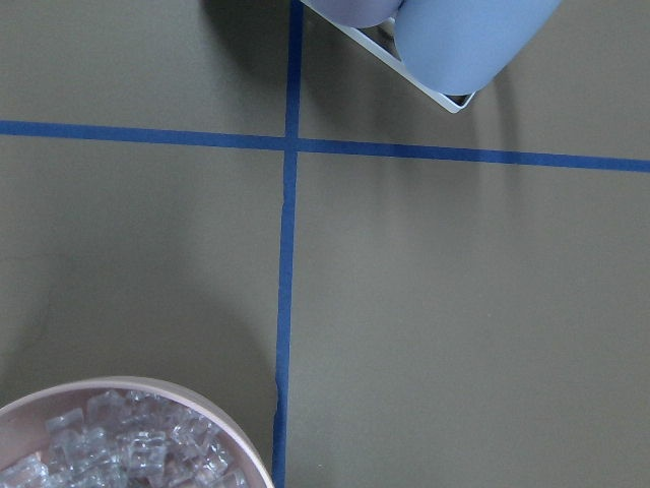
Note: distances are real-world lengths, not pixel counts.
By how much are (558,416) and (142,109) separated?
0.41 m

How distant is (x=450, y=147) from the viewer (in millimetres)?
373

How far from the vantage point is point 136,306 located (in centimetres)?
34.5

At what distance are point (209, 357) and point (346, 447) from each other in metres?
0.13

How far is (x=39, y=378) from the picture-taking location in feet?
1.11

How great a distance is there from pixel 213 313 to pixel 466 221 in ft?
0.69

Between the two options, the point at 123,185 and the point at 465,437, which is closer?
the point at 123,185

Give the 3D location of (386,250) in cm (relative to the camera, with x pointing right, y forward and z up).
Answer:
(4.7, 36.8, -0.6)

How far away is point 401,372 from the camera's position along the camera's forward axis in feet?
1.21

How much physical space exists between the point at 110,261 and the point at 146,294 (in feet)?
0.12

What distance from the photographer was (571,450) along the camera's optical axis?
387 millimetres

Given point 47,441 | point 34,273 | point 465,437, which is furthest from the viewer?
point 465,437

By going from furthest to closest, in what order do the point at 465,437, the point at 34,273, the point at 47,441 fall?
the point at 465,437 → the point at 34,273 → the point at 47,441

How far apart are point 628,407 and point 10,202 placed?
0.51 m

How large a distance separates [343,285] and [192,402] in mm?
146

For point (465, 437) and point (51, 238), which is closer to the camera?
point (51, 238)

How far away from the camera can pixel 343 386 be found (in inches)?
14.34

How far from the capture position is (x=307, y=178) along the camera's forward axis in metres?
0.36

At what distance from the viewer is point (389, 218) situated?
1.207 ft

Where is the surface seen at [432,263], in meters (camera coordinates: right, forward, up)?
(0.084, 0.372, -0.017)

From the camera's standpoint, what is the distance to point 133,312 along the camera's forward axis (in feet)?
1.13

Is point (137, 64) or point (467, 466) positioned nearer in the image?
point (137, 64)

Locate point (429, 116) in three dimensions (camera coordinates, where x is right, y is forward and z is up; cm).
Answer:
(8.1, 37.1, 10.0)
